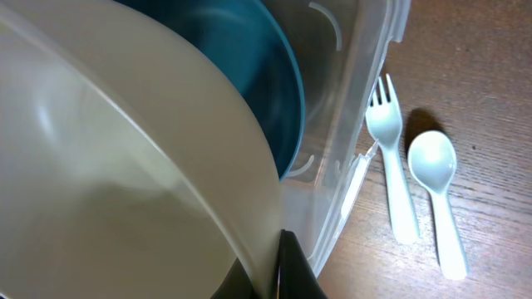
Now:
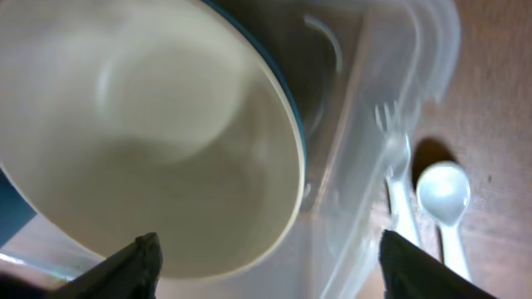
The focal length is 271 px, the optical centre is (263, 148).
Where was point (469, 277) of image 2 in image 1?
[460, 246]
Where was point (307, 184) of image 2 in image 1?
[311, 155]
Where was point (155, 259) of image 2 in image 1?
on the gripper
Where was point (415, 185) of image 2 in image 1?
[406, 155]
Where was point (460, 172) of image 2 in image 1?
[447, 140]
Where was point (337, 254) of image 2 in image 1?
[338, 224]
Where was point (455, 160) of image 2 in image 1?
[442, 130]
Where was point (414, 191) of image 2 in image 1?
[406, 161]
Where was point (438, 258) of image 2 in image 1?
[430, 228]
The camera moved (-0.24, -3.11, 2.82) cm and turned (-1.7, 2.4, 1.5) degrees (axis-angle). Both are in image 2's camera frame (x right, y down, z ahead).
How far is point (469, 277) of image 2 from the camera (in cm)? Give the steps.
Match in image 1: (460, 246)
Lens distortion: small
With the camera's turn undone = (460, 246) rotated by (1.7, -2.4, -1.5) degrees = (444, 230)
Parallax in y = 230 - 277 = -47 px
Pixels from centre = 230 - 148 = 82 px
Depth = (focal length * move down - pixels from centre * move ahead) / parallax = (271 * (-3.11) - 82 * 2.82) / (-47) = (-842.81 - 231.24) / (-47) = -1074.05 / (-47) = 22.9 cm
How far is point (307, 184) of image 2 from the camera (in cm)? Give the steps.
Match in image 1: (311, 155)
Lens distortion: small
With the camera's turn undone = (311, 155) rotated by (1.7, -2.4, -1.5) degrees = (299, 146)
Parallax in y = 146 - 184 = -38 px
Pixels from centre = 146 - 148 = -2 px
Depth = (focal length * move down - pixels from centre * move ahead) / parallax = (271 * (-3.11) - (-2) * 2.82) / (-38) = (-842.81 - (-5.64)) / (-38) = -837.17 / (-38) = 22.0 cm
